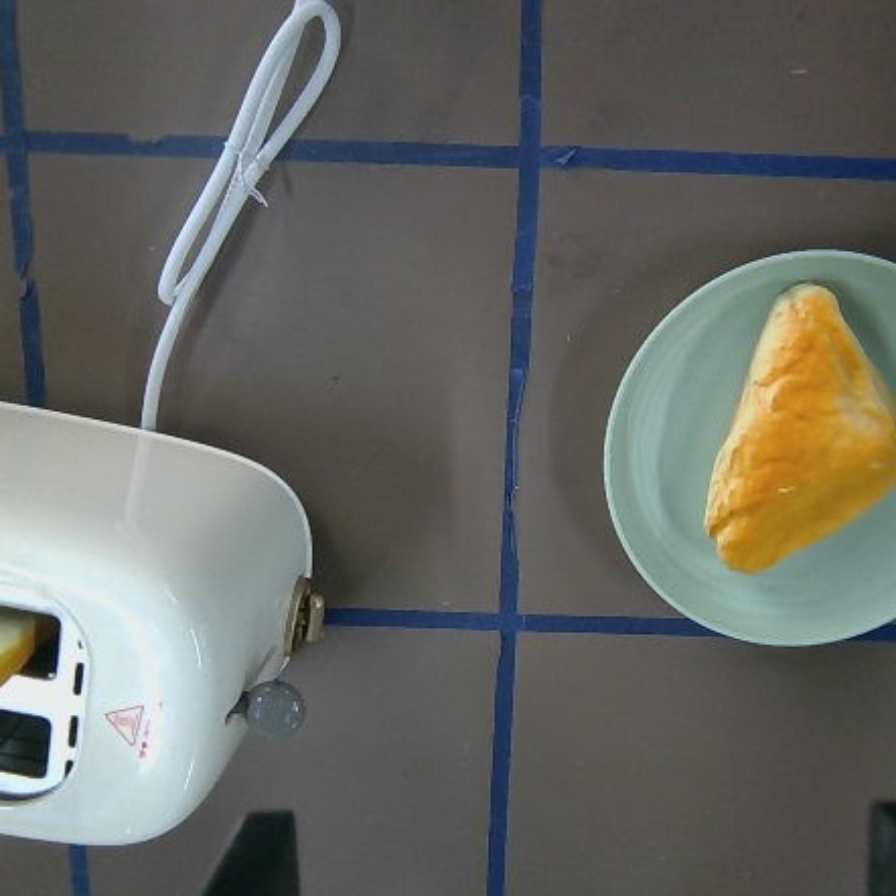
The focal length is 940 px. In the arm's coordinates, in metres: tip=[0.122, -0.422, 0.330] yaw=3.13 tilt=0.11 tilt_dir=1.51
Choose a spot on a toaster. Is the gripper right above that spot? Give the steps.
Toaster: at (153, 548)
Spot straight below the gripper: (534, 471)
Error right in the image ≈ -0.148 m
Error up in the image ≈ -0.002 m
Image right, in the arm's axes = (cos(yaw), sin(yaw)) = (cos(3.13), sin(3.13)) = (-1.000, 0.012)
Image up, in the arm's axes = (-sin(yaw), cos(yaw)) = (-0.012, -1.000)
Move = error right · image right + error up · image up = -0.148 · (-1.000, 0.012) + (-0.002) · (-0.012, -1.000) = (0.148, 0.000) m
Target = tip + move = (0.122, -0.422) + (0.148, 0.000) = (0.270, -0.422) m
Length of the move = √(0.148² + 0.000²) = 0.148 m
Lined up (within 0.02 m)? 0.148 ≥ 0.02, so no
